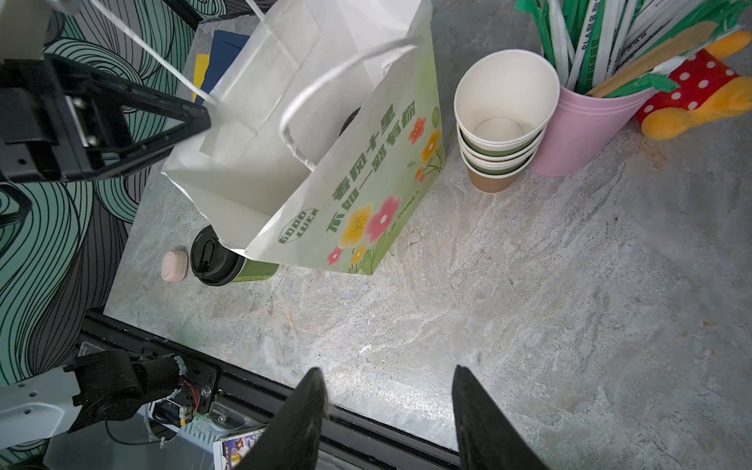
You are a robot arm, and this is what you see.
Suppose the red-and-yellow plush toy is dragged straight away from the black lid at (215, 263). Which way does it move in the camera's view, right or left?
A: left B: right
B
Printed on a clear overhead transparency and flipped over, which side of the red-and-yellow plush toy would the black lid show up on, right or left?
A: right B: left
A
